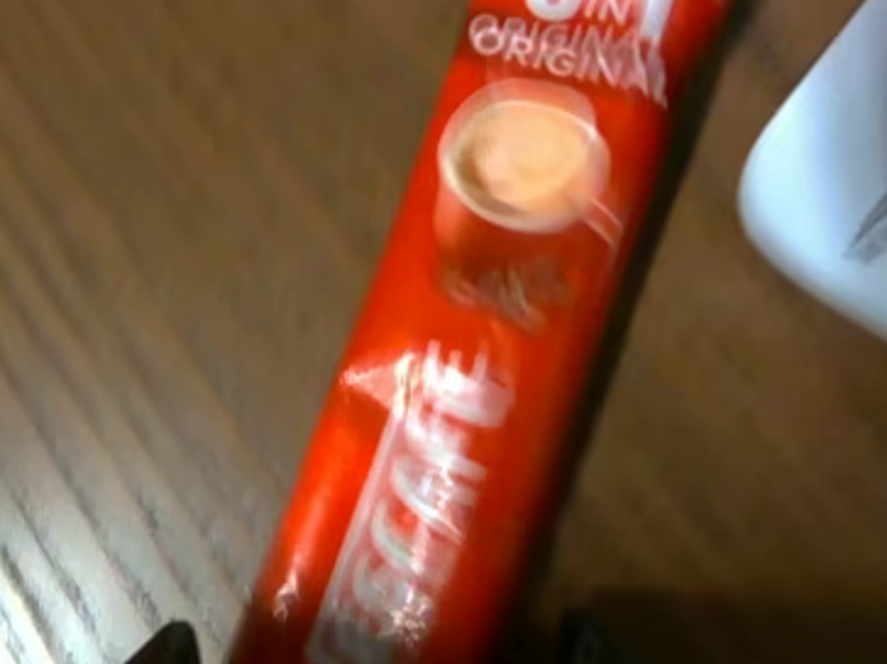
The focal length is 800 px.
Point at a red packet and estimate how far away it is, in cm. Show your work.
Location: (387, 579)
Edge pixels: (347, 352), (565, 432)
Apparent size = sqrt((565 - 347)^2 + (432 - 352)^2) = 232 px
Physical size ≈ 2.7 cm
Distance = focal length * physical size / apparent size = 800 * 2.7 / 232 = 9.3 cm
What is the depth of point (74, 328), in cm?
11.2
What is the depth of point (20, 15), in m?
0.119
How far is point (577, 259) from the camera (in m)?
0.092
